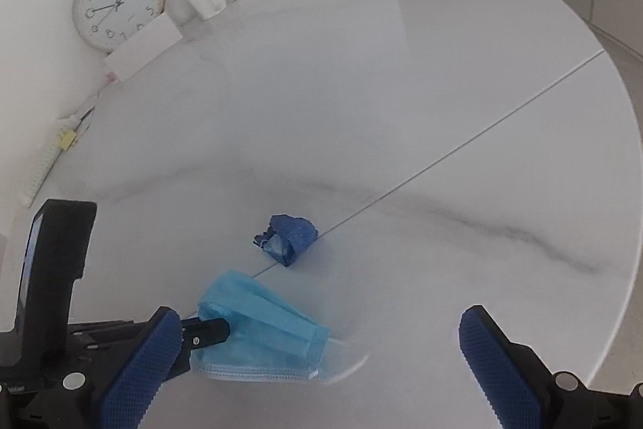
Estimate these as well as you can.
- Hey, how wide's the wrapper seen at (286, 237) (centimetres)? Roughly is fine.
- 4 centimetres
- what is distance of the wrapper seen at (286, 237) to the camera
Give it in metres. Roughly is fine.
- 0.26 metres
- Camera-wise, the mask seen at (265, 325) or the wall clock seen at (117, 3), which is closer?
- The mask
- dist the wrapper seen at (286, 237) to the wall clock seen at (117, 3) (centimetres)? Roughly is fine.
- 79 centimetres
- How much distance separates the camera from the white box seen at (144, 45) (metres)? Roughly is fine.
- 0.65 metres
